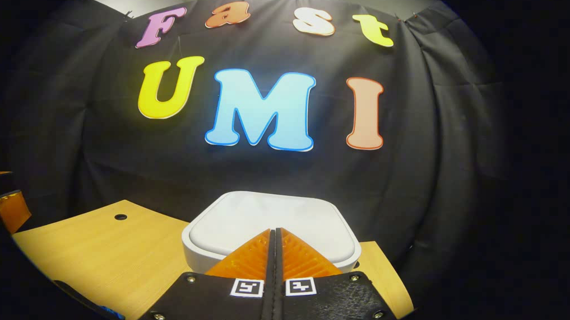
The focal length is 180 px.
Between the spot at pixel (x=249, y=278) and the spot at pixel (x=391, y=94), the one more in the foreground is the spot at pixel (x=249, y=278).
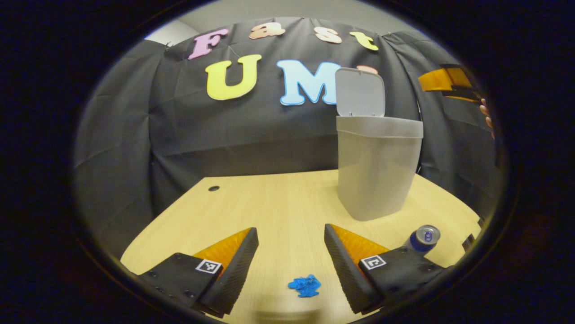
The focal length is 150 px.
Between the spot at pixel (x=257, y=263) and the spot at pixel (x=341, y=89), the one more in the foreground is the spot at pixel (x=257, y=263).
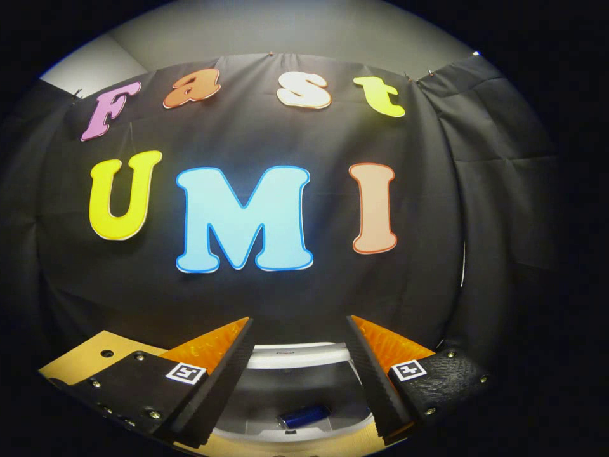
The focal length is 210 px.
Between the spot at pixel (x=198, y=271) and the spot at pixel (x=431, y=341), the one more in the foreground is the spot at pixel (x=198, y=271).
